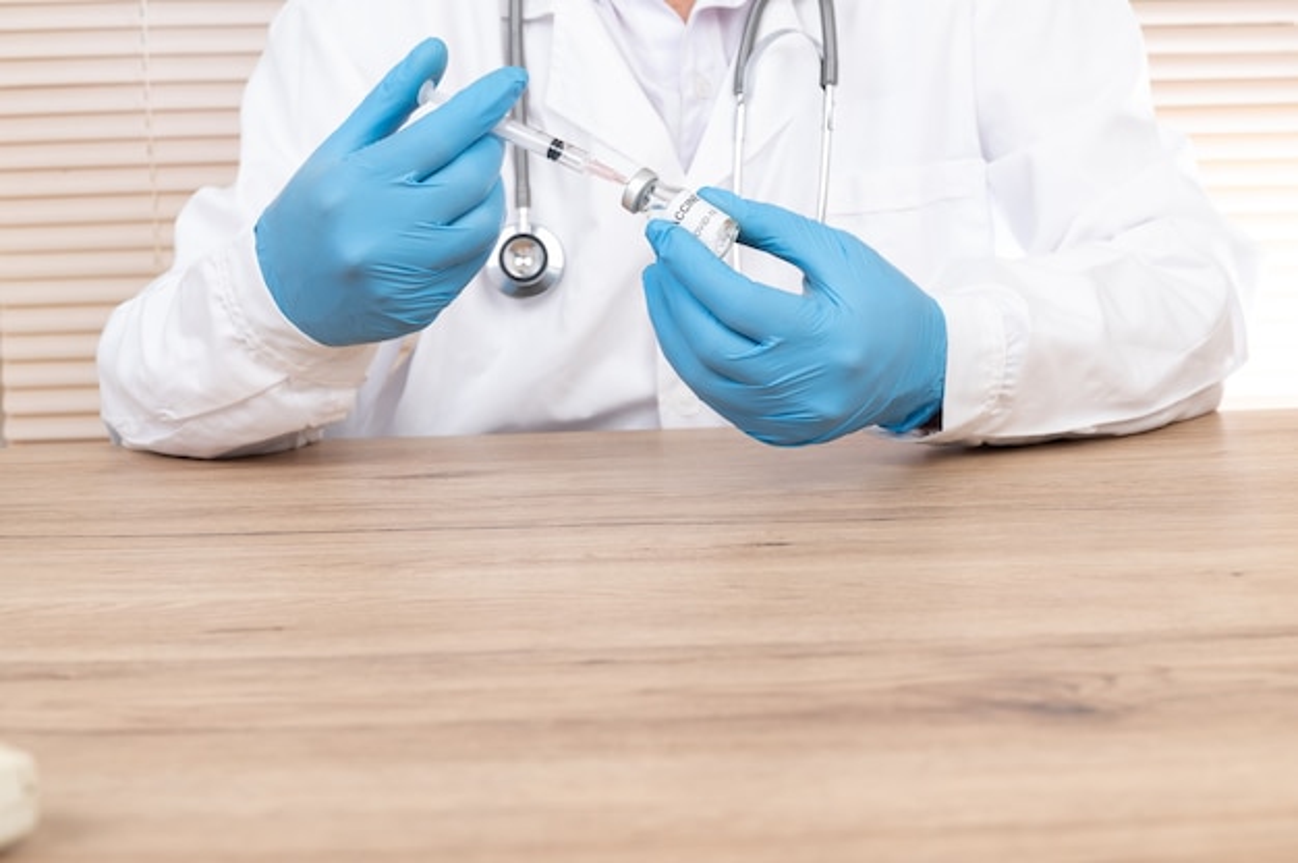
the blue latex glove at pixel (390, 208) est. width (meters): 0.10
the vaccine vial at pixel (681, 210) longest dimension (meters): 0.06
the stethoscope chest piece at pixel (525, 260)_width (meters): 0.05
